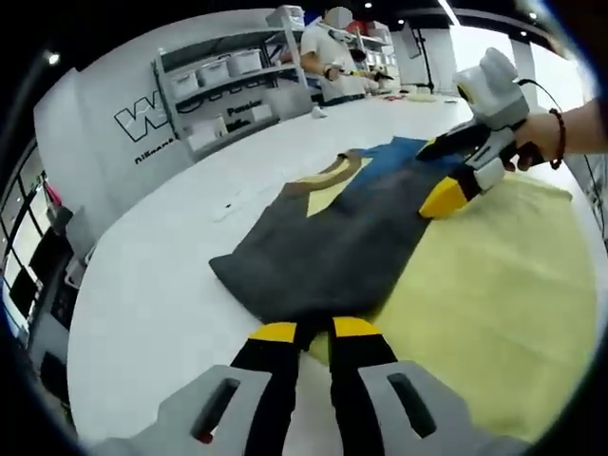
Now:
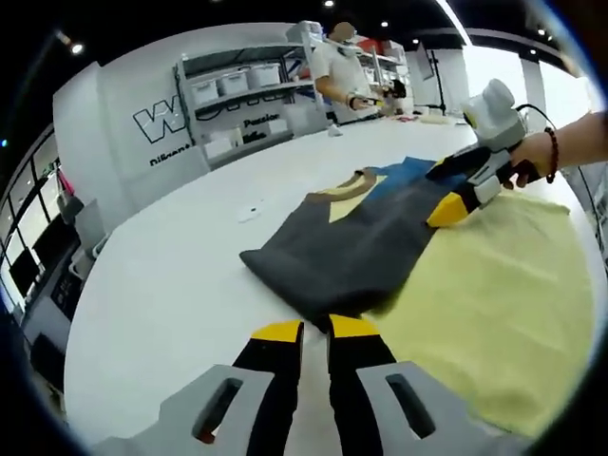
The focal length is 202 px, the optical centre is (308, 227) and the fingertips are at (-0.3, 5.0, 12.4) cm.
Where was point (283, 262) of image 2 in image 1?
[256, 269]
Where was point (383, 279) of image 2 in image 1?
[369, 283]
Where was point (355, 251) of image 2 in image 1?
[336, 252]
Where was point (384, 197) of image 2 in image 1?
[370, 183]
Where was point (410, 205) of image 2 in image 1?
[400, 192]
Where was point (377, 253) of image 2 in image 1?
[362, 254]
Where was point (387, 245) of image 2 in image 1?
[373, 243]
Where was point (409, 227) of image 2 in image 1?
[400, 219]
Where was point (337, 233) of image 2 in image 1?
[317, 229]
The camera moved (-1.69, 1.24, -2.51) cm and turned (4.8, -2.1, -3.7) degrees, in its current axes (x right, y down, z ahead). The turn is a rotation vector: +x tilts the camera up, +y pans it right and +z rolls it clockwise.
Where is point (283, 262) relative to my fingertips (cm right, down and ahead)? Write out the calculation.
Match in image 1: (256, 269)
Lens distortion: too large to triangulate
Depth by eye ≈ 17.8 cm
Right of the camera = (x - centre x) × depth / focal length = (283 - 308) × 17.8 / 202 = -2.2 cm
Down from the camera = (y - centre y) × depth / focal length = (262 - 227) × 17.8 / 202 = 3.1 cm
Offset = (right, down, depth) - fingertips = (-2.2, 3.1, 17.8) - (-0.3, 5.0, 12.4) = (-1.9, -1.9, 5.4) cm
Between the fingers? no
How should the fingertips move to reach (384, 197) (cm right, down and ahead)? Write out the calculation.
Match in image 1: (370, 183)
Lens distortion: small
With the camera's turn undone = (370, 183) rotated by (-4.8, 2.1, 3.7) degrees = (379, 204)
Disparity in y = 204 - 197 = 7 px, too small to triangulate
Depth by eye ≈ 26.1 cm
Right of the camera ≈ 10.4 cm
Down from the camera ≈ -4.2 cm
Offset = (right, down, depth) - fingertips = (10.4, -4.2, 26.1) - (-0.3, 5.0, 12.4) = (10.7, -9.2, 13.7) cm
Between the fingers? no
